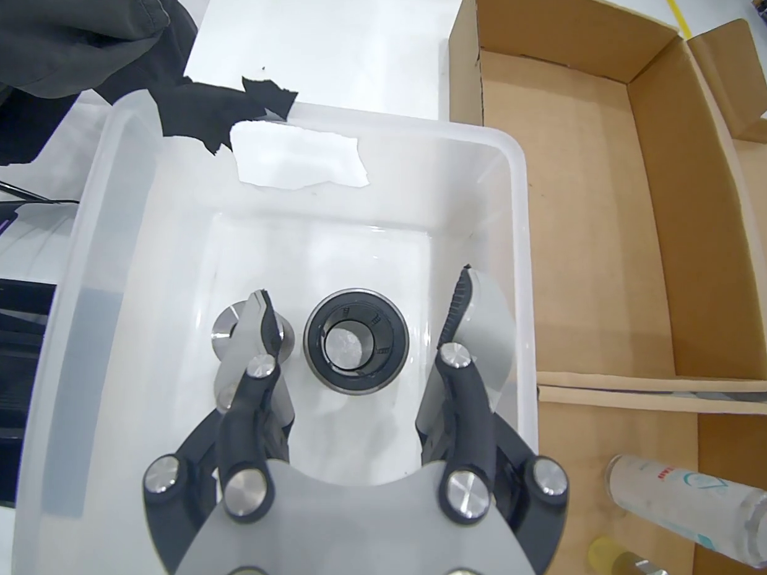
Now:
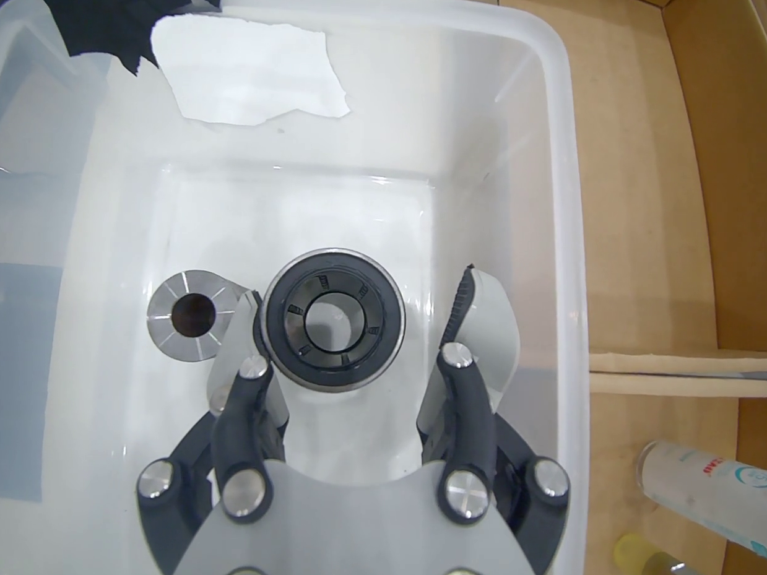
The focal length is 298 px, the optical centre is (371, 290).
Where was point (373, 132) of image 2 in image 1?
[385, 196]
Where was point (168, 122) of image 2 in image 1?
[226, 183]
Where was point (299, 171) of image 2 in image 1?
[324, 221]
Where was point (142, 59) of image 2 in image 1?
[222, 145]
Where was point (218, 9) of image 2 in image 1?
[284, 120]
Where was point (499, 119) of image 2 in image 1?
[480, 195]
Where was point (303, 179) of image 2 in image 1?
[326, 227]
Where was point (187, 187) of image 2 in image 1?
[232, 231]
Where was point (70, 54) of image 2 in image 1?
[164, 135]
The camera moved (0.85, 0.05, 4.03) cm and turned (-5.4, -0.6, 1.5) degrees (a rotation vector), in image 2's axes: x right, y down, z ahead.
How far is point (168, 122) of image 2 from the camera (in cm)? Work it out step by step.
Match in image 1: (226, 183)
Lens distortion: too large to triangulate
Depth: about 14.7 cm
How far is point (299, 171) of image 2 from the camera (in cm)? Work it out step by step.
Match in image 1: (324, 221)
Lens distortion: small
Without the rotation = (324, 221) rotated by (5.4, 0.6, -1.5) degrees = (324, 192)
Shift in x = 324 - 299 = 25 px
Pixels from centre = 324 - 371 = -47 px
Depth = (focal length * move right - pixels from centre * move ahead) / shift = (298 * 0.85 - (-47) * 4.03) / 25 = (253.3 - (-189.41)) / 25 = 442.71 / 25 = 17.7 cm
